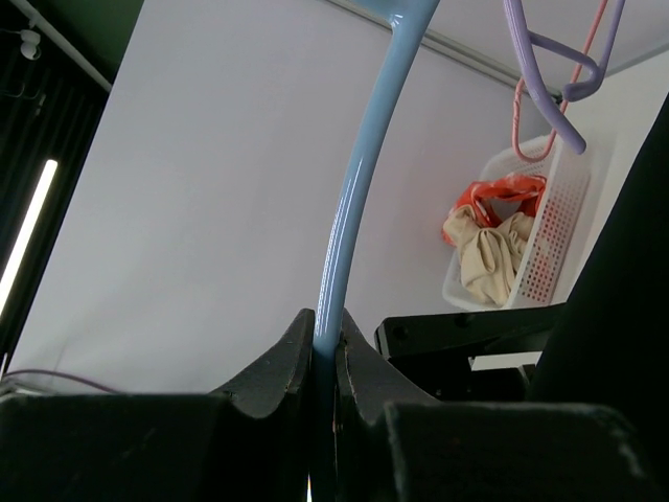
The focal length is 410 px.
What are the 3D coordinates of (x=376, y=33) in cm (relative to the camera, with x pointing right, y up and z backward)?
(9.5, 49.2, -90.9)

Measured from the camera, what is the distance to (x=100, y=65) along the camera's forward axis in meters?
2.557

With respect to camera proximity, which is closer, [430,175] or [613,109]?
[613,109]

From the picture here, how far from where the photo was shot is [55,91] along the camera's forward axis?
100.12 inches

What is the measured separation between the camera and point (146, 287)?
87.3 centimetres

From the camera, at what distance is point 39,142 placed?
2.551m

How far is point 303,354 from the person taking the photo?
0.096 meters

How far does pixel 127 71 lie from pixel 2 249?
240.7 centimetres

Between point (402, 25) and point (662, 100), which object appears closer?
point (402, 25)

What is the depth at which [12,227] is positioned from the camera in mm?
2564

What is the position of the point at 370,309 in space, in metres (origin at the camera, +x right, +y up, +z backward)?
(0.084, -0.127, -0.958)

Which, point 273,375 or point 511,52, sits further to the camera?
point 511,52

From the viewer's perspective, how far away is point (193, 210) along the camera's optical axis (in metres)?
0.877

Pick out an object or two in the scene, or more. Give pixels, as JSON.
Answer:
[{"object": "trousers", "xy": [627, 314]}, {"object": "hanger", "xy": [355, 209]}]

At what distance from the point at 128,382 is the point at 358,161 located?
952 millimetres

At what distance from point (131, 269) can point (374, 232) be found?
0.537 metres

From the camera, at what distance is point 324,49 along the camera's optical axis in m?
0.894

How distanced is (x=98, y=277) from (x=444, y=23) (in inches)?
35.90
